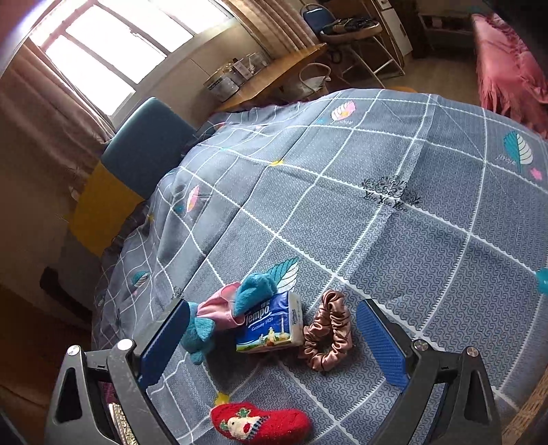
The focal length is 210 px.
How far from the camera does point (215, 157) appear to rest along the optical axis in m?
0.47

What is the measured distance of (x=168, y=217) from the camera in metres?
0.47

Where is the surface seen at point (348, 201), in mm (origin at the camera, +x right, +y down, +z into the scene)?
(91, -45, 239)

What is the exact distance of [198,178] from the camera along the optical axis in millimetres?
462

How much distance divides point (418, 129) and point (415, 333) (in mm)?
261

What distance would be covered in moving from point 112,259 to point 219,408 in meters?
0.91

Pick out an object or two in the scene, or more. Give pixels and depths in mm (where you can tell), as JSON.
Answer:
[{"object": "brown satin scrunchie", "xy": [327, 339], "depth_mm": 175}, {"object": "blue Tempo tissue pack", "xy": [271, 325], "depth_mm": 187}, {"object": "teal plush sock", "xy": [255, 291], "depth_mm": 205}, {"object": "red fuzzy sock", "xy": [260, 423]}, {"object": "pink sock", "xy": [219, 306], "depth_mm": 215}]

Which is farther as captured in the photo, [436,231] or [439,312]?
[436,231]

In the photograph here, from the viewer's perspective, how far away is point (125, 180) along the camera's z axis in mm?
727

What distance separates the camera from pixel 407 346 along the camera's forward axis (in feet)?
0.21

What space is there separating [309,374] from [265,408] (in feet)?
0.22

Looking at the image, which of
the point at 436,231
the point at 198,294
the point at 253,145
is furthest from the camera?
the point at 253,145

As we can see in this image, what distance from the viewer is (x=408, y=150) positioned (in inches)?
8.34

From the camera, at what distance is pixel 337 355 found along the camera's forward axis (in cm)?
15.3

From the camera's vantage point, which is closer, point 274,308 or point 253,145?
point 274,308

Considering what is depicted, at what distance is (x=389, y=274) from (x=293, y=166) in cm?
22.7

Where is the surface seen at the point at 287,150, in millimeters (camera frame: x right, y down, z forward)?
(28, -165, 368)

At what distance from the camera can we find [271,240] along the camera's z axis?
28.6 centimetres
